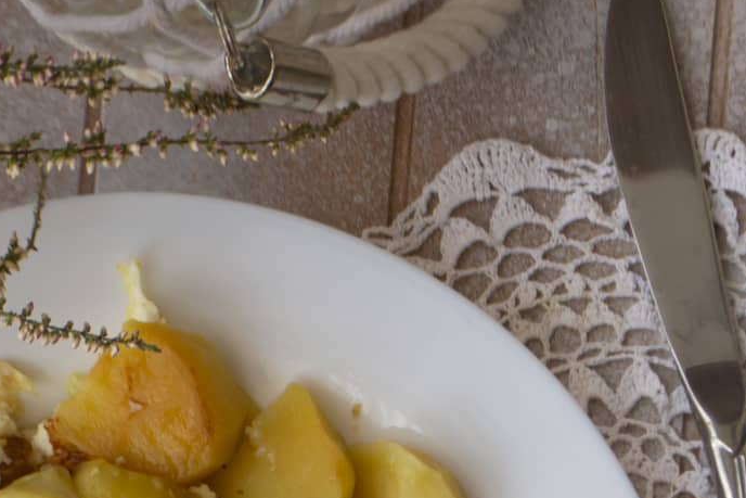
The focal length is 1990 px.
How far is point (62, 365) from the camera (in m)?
0.500
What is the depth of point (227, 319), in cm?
49.4
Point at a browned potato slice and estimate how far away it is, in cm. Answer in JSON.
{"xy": [155, 407], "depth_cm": 48.1}
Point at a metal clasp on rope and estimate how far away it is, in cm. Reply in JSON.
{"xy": [261, 53], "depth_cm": 45.9}
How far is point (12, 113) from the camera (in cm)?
52.9
